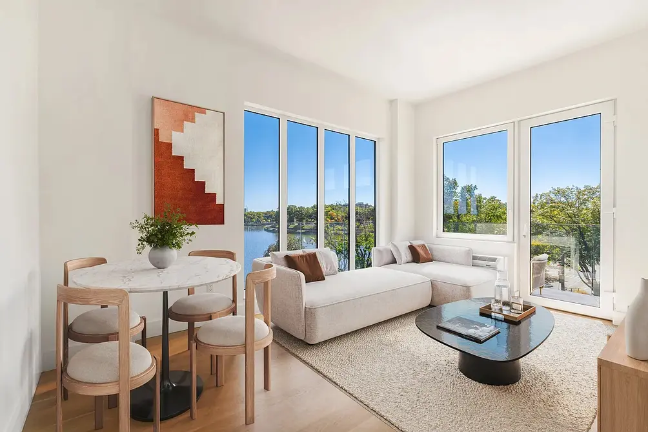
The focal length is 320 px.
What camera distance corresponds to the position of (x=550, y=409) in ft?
6.13

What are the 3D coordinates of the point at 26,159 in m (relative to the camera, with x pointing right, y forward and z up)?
(-1.81, 1.98, 0.35)

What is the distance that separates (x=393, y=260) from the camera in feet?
14.8

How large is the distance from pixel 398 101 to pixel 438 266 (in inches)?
101

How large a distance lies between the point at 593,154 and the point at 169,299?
4.64 metres

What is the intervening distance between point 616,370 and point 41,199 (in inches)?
141

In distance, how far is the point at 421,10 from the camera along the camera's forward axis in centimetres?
278

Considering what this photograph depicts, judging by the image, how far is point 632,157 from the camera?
3.21 metres

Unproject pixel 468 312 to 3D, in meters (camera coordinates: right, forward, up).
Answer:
(1.15, 2.57, -0.77)

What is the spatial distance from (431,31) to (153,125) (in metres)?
2.73

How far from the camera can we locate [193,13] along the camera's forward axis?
2848 mm

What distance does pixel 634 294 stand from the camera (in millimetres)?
3188

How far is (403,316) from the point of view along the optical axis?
349 centimetres

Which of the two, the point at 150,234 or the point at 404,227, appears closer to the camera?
the point at 150,234

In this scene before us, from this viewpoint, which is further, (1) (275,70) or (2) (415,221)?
(2) (415,221)

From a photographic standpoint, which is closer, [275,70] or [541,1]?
[541,1]

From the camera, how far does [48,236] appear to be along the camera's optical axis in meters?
2.40

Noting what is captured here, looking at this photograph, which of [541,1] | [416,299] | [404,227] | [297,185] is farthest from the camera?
[404,227]

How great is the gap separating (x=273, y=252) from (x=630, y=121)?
3777 mm

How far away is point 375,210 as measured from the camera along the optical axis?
5117 millimetres

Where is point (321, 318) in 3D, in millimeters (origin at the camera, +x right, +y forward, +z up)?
(-24, 2684, -850)

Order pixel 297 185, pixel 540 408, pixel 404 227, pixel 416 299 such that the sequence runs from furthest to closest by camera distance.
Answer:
pixel 404 227
pixel 297 185
pixel 416 299
pixel 540 408

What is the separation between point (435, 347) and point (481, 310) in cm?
50
